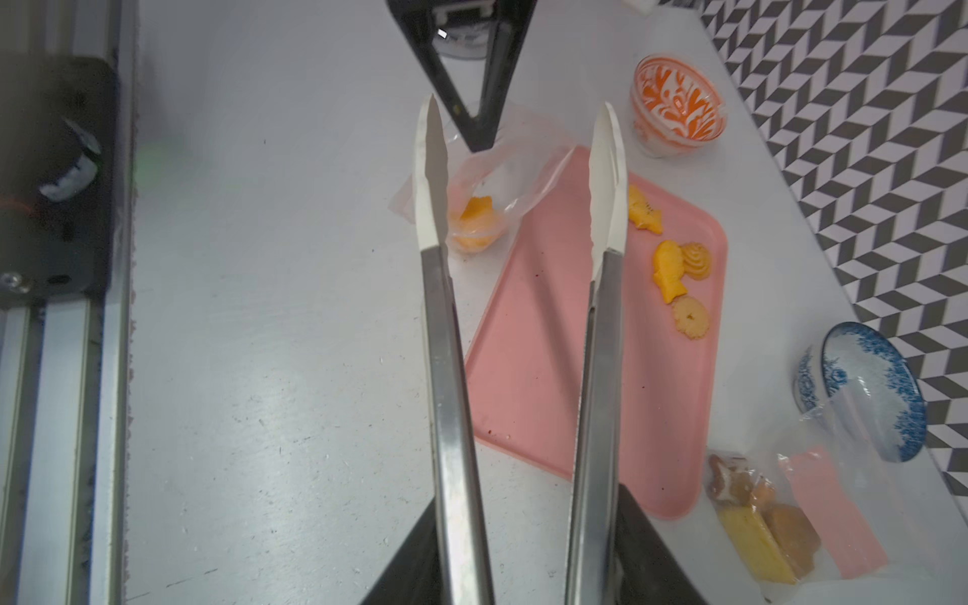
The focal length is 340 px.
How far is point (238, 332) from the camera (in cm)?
25.2
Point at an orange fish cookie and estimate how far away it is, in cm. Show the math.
Location: (667, 259)
Edge pixels: (664, 241), (672, 300)
Apparent span = √((672 - 664)² + (300 - 241)²) = 60 px
Real span ≈ 6.0 cm
Distance = focal length × real span / apparent span = 340 × 6.0 / 60 = 34.0 cm
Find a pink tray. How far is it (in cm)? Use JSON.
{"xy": [526, 351], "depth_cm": 29.7}
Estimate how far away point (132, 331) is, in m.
0.236
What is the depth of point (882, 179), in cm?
41.3
